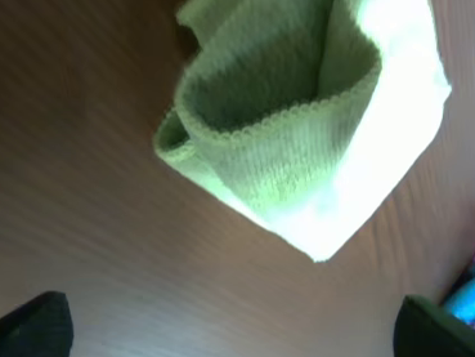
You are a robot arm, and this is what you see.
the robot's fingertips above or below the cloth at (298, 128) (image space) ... below
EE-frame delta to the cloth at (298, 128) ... right: 2.0 centimeters / up: 3.0 centimeters / forward: 3.9 centimeters
